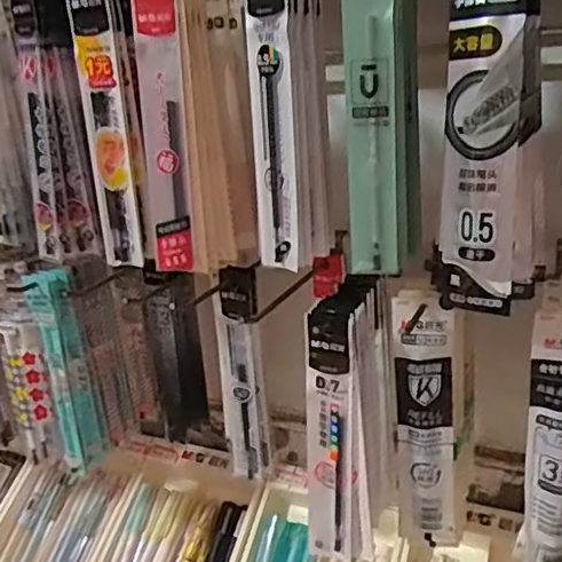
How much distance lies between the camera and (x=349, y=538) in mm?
416

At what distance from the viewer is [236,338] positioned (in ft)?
1.561

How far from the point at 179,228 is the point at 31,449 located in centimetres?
27.8

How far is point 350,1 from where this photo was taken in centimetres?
31.4

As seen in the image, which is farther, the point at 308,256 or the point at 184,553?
the point at 184,553

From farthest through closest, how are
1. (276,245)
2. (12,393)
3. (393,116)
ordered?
(12,393), (276,245), (393,116)

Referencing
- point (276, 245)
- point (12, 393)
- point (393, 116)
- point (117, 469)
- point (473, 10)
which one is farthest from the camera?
point (117, 469)

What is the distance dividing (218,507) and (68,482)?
17.7 centimetres

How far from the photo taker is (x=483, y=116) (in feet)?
0.985

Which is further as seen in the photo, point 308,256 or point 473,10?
point 308,256

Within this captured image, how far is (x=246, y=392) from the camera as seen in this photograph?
0.484 meters

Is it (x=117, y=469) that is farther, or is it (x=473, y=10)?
(x=117, y=469)

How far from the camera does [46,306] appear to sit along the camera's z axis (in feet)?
1.573

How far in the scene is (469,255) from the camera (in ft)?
1.053

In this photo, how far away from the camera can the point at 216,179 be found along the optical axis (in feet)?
1.265

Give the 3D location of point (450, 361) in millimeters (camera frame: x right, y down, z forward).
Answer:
(103, 49, 392)

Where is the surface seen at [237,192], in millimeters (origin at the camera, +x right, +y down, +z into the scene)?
(-28, -57, 413)

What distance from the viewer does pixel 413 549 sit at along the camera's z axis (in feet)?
1.827

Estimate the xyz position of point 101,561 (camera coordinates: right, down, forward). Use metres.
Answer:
(-0.175, 0.273, 0.625)

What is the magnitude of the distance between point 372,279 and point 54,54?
243 millimetres

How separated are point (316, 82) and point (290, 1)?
0.049 m

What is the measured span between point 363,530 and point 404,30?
306 millimetres

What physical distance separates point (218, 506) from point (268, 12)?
472 mm
